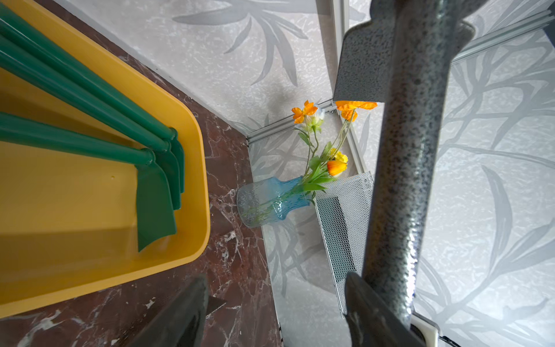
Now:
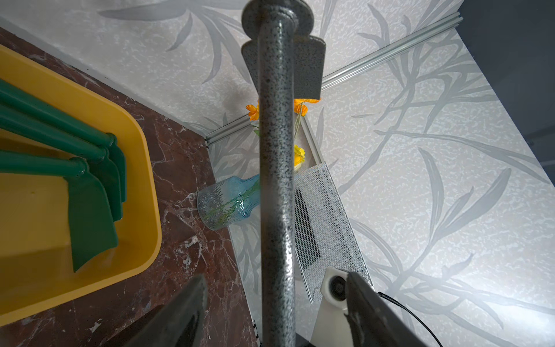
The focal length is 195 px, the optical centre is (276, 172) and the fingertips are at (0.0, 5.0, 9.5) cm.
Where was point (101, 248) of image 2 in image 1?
[162, 234]
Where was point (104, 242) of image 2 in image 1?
[164, 228]
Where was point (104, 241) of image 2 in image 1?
[165, 227]
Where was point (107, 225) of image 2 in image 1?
[167, 213]
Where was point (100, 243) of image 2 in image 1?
[161, 228]
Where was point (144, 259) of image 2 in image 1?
[195, 249]
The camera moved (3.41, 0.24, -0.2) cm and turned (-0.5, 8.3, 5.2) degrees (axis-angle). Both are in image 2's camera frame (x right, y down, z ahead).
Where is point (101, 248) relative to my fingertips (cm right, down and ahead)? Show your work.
In image 1: (162, 234)
Lens distortion: small
Without the rotation = (162, 234) rotated by (0.5, -8.3, -5.2) degrees = (128, 251)
Parallax in x = 128 − 101 = 27 px
Pixels from centre = 128 − 276 = -148 px
Depth = (focal length × move right − pixels from centre × move ahead) / parallax = (195 × 3.41 − (-148) × (-0.2)) / 27 = (664.95 − 29.6) / 27 = 635.35 / 27 = 23.5 cm
Right of the camera ≈ -21.1 cm
Down from the camera ≈ 8.6 cm
From the fingertips = (right, down, depth) − fingertips = (-21.1, 8.6, 23.5) − (0.0, 5.0, 9.5) = (-21.1, 3.6, 14.0) cm
Between the fingers? no
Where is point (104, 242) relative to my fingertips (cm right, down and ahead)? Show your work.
In image 1: (164, 228)
Lens distortion: small
Without the rotation = (164, 228) rotated by (0.5, -8.3, -5.2) degrees = (129, 244)
Parallax in x = 129 − 104 = 25 px
Pixels from centre = 129 − 276 = -147 px
Depth = (focal length × move right − pixels from centre × move ahead) / parallax = (195 × 3.41 − (-147) × (-0.2)) / 25 = (664.95 − 29.4) / 25 = 635.55 / 25 = 25.4 cm
Right of the camera ≈ -22.5 cm
Down from the camera ≈ 8.5 cm
From the fingertips = (right, down, depth) − fingertips = (-22.5, 8.5, 25.4) − (0.0, 5.0, 9.5) = (-22.5, 3.5, 15.9) cm
Between the fingers? no
